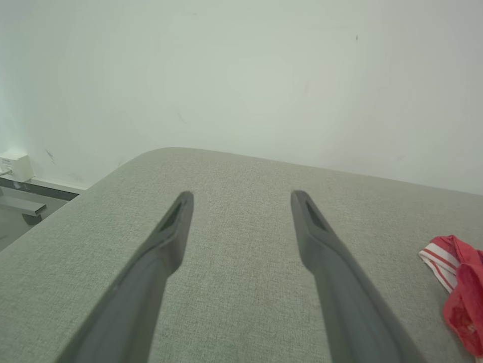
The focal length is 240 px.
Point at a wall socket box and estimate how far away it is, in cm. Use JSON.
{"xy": [14, 162], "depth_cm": 77.4}
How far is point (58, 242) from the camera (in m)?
0.269
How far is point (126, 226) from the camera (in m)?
0.292
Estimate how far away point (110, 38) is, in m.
0.595
